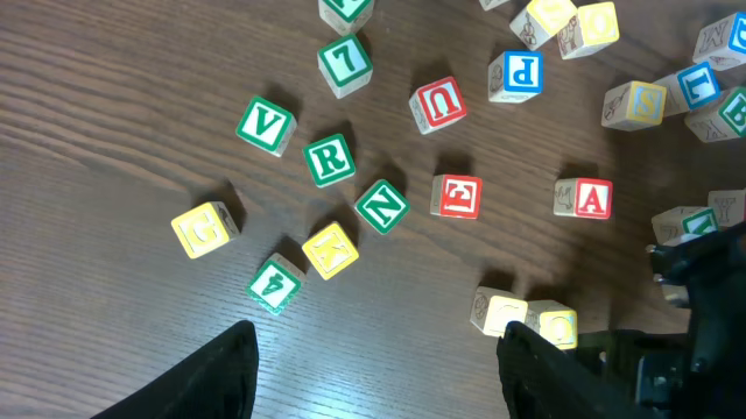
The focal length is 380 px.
If a sideways scanning beam hits the yellow cube at (330,250) after the yellow block at (591,16), is it travelling toward the right or left? Left
If the yellow cube at (330,250) had been mistakenly moved to exactly where the yellow block at (591,16) is, which way would it need to go back in the image, left or right? Left
